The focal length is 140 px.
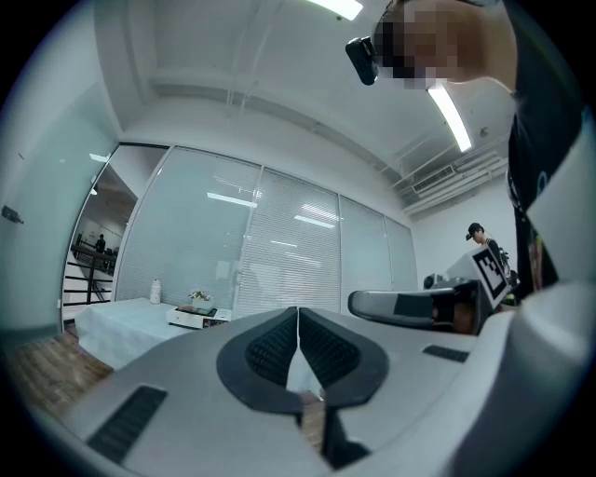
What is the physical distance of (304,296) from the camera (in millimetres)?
1312

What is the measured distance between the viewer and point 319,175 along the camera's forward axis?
6.132ft

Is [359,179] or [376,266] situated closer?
[376,266]

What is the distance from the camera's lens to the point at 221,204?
48.58 inches

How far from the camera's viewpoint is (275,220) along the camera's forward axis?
1.419 meters

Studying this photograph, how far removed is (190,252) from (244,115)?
2.124 m

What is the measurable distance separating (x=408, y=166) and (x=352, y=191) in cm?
160.9

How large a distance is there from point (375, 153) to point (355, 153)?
0.415 m

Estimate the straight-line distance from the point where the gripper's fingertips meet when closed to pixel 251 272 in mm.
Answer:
1176

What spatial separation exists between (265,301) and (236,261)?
437 millimetres

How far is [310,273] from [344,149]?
8.038ft

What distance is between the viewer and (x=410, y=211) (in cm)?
269.9

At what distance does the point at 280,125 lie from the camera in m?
1.903

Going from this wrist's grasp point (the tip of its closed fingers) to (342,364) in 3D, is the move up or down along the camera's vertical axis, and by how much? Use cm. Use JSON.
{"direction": "down", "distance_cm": 1.8}

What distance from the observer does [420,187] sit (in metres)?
2.287

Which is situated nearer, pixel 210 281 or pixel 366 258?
pixel 210 281

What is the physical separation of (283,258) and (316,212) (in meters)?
0.700

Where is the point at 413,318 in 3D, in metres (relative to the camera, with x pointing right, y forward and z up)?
(0.098, 0.090, -0.068)

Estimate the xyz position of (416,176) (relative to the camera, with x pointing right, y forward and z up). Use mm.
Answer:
(2570, 2376, 1343)

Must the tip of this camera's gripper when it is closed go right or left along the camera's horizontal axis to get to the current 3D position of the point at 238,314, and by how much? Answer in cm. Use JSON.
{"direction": "left", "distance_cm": 50.0}

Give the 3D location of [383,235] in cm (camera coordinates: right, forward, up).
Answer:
(141.6, 214.1, 5.1)

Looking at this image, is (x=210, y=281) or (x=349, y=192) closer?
(x=210, y=281)

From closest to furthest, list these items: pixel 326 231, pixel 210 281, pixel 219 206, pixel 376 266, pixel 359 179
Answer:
pixel 210 281 < pixel 219 206 < pixel 326 231 < pixel 376 266 < pixel 359 179

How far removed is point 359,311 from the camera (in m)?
0.121

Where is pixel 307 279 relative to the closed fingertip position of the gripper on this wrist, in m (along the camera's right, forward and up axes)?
(0.088, 1.271, -0.357)

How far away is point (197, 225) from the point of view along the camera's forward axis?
1.093m

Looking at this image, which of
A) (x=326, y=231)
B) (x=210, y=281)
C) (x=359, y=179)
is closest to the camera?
(x=210, y=281)
